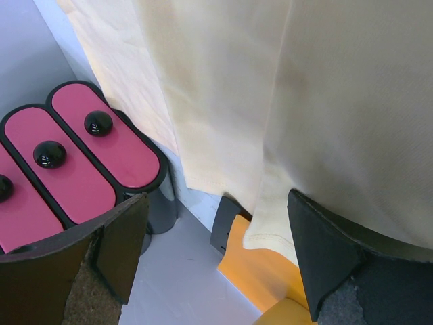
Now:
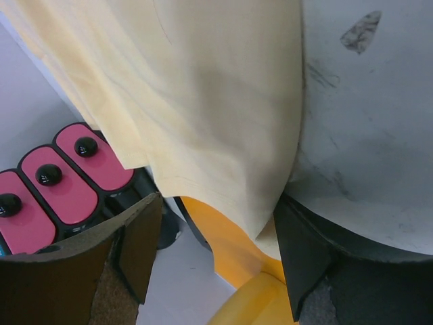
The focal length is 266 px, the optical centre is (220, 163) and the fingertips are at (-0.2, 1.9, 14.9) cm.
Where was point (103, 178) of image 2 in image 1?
[121, 170]
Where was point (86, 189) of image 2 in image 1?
[99, 180]
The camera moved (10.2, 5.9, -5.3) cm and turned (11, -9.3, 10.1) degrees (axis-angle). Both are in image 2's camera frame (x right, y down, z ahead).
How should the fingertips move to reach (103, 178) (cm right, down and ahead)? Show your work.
In image 1: (121, 170)
Lens distortion: small
Corrected for the turn = (121, 170) rotated by (-11, 9.3, -10.1) degrees = (173, 234)
Disparity in x = 173 - 103 = 70 px
Pixels from centre = 173 - 220 = -47 px
Depth = (focal length × move right - pixels from centre × move ahead) / disparity = (266 × 10.2 - (-47) × (-5.3)) / 70 = (2713.2 - 249.1) / 70 = 2464.1 / 70 = 35.2 cm
Right of the camera = (x - centre x) × depth / focal length = (103 - 220) × 35.2 / 266 = -15.5 cm
Down from the camera = (y - centre y) × depth / focal length = (178 - 163) × 35.2 / 266 = 2.0 cm
From the fingertips = (right, down, depth) - fingertips = (-15.5, 2.0, 35.2) - (-0.2, 1.9, 14.9) = (-15.3, 0.1, 20.3) cm
Between the fingers? no
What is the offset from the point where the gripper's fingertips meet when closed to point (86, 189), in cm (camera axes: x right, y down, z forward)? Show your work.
In image 1: (99, 180)
Lens distortion: small
Corrected for the turn = (99, 180) rotated by (-11, 9.3, -10.1) degrees = (153, 247)
Disparity in x = 153 - 86 = 67 px
Pixels from centre = 153 - 220 = -67 px
Depth = (focal length × move right - pixels from centre × move ahead) / disparity = (266 × 10.2 - (-67) × (-5.3)) / 67 = (2713.2 - 355.1) / 67 = 2358.1 / 67 = 35.2 cm
Right of the camera = (x - centre x) × depth / focal length = (86 - 220) × 35.2 / 266 = -17.7 cm
Down from the camera = (y - centre y) × depth / focal length = (189 - 163) × 35.2 / 266 = 3.4 cm
From the fingertips = (right, down, depth) - fingertips = (-17.7, 3.4, 35.2) - (-0.2, 1.9, 14.9) = (-17.5, 1.5, 20.3) cm
Between the fingers? no
